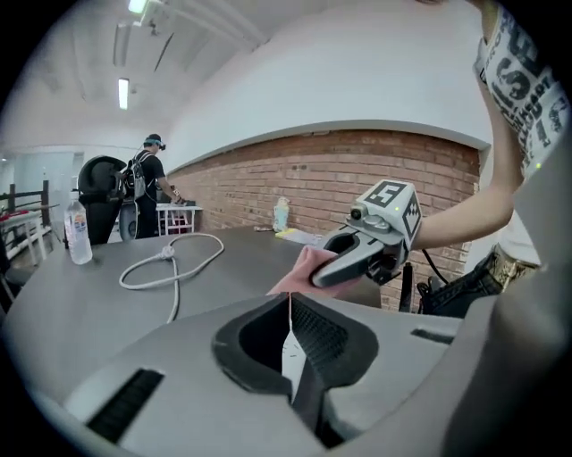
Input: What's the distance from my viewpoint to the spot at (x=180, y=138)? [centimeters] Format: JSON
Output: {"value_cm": 207.4}
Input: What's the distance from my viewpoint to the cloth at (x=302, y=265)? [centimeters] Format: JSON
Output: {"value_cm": 15.1}
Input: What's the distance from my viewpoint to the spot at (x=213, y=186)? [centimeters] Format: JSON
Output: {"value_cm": 155.0}
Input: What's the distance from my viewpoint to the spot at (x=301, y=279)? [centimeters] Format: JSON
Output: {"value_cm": 15.4}
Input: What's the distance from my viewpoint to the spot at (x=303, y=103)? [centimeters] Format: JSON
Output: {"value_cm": 67.5}
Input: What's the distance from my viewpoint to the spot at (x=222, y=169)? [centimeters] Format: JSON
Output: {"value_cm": 140.5}
